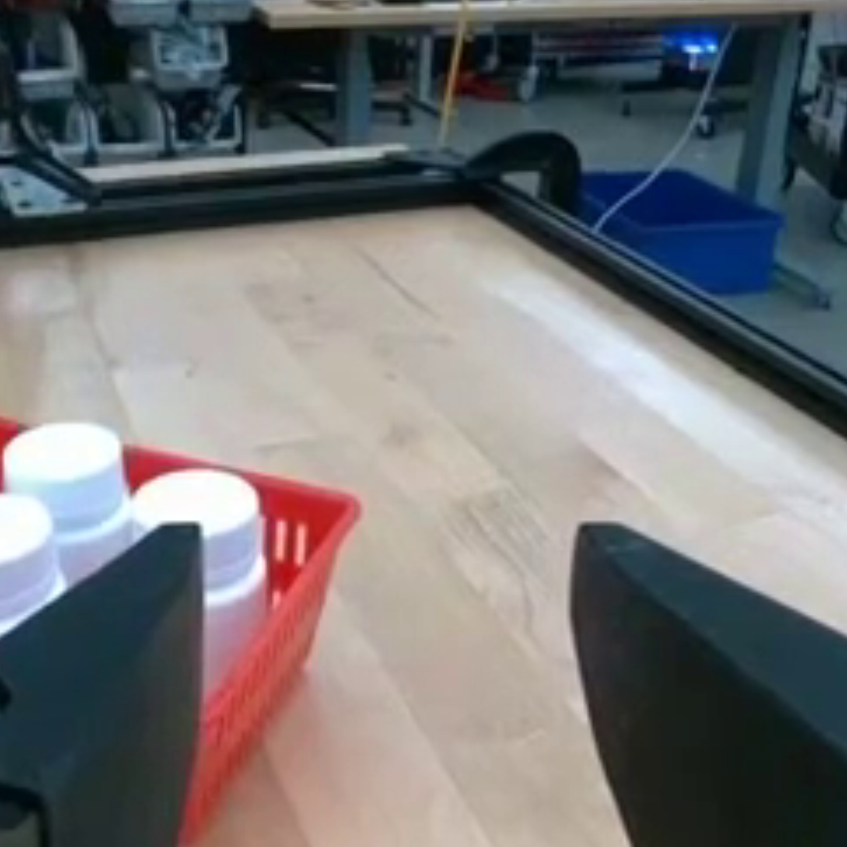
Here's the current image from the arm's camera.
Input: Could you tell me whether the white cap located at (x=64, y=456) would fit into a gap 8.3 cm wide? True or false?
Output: True
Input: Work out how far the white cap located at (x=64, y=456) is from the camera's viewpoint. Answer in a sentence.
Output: The distance between the lens and the white cap located at (x=64, y=456) is 341 mm.
